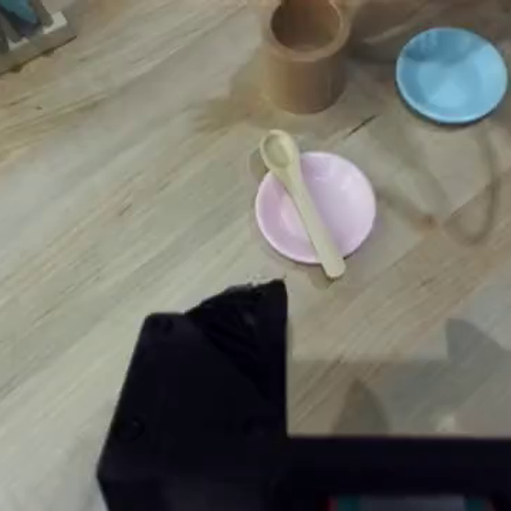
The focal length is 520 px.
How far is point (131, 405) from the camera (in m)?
0.109
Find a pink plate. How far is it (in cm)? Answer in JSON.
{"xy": [349, 217], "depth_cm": 34.2}
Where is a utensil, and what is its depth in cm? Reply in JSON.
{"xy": [305, 202], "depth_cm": 33.4}
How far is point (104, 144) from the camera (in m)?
0.369
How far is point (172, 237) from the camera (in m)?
0.347
